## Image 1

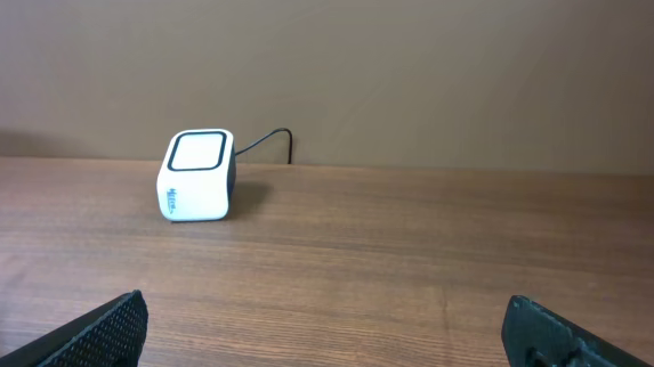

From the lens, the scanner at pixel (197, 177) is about 0.464 m away.
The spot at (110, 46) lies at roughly 0.590 m from the camera.
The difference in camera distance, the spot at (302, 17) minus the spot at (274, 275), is 0.147 m.
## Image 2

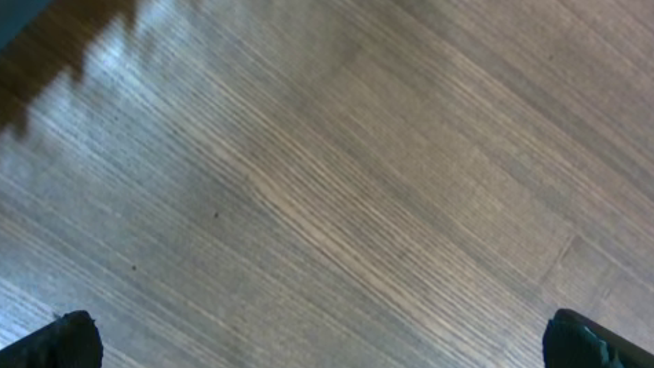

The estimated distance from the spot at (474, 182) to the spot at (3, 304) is 0.240 m.
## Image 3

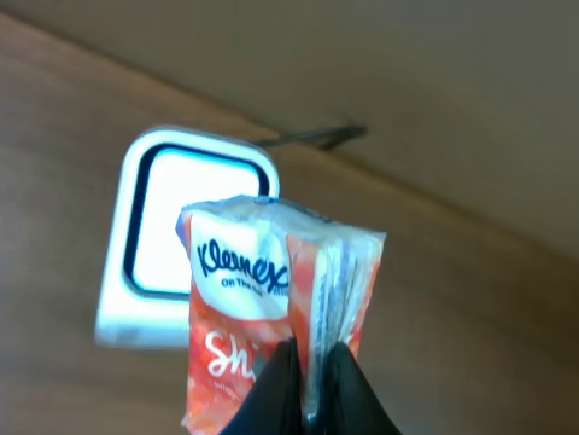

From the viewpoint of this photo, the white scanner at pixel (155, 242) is 0.216 m away.
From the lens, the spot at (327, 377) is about 0.079 m away.
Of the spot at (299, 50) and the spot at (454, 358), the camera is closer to the spot at (299, 50).
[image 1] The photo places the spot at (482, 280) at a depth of 0.374 m.
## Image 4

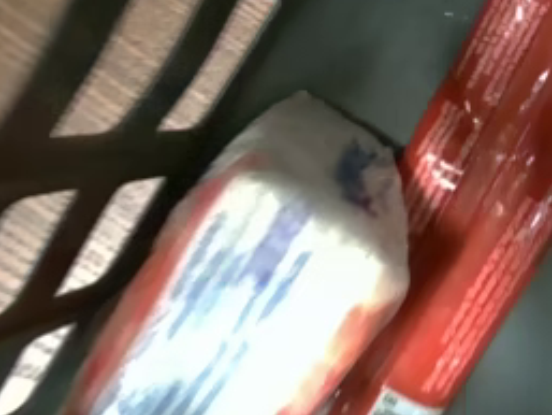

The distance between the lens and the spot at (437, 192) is 0.114 m.
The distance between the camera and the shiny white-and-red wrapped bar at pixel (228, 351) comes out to 0.089 m.
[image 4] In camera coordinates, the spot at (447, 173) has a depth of 0.113 m.
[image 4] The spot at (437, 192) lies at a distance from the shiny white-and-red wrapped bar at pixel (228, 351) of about 0.046 m.
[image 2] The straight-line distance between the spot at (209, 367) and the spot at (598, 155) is 0.247 m.
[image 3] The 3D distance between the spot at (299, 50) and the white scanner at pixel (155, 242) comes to 0.158 m.
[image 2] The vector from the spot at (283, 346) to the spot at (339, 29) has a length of 0.168 m.
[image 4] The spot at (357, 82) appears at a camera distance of 0.123 m.
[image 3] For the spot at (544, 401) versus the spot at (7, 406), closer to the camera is the spot at (7, 406).
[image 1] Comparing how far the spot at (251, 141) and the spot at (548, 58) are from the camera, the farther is the spot at (251, 141).
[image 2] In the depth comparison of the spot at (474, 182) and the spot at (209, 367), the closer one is the spot at (209, 367).
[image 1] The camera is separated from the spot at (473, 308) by 0.342 m.
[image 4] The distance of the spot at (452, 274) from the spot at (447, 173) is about 0.017 m.
